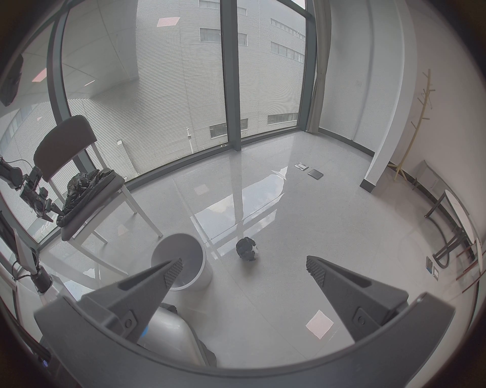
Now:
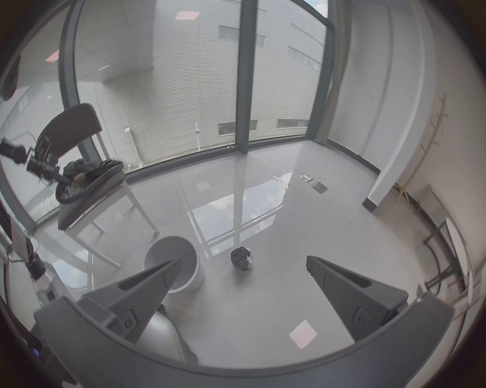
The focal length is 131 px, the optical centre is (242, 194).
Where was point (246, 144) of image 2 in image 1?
[239, 141]
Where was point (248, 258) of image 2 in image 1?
[254, 248]
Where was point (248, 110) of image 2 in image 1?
[237, 109]
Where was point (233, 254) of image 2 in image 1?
[238, 245]
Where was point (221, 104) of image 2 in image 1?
[210, 106]
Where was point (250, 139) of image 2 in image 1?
[243, 136]
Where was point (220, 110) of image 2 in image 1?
[209, 112]
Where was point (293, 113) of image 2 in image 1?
[282, 107]
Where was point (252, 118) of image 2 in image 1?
[242, 117]
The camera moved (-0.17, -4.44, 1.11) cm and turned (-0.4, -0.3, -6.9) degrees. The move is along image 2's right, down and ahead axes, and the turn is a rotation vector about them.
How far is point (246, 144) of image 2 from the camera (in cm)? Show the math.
In image 1: (239, 141)
Lens distortion: small
Without the rotation = (239, 141) rotated by (0.4, 0.3, 6.9) degrees = (246, 140)
Shift in y = 140 - 144 = -4 px, too small to triangulate
Depth ≈ 142.5 cm
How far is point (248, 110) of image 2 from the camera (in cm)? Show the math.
In image 1: (237, 109)
Lens distortion: too large to triangulate
Depth ≈ 117.6 cm
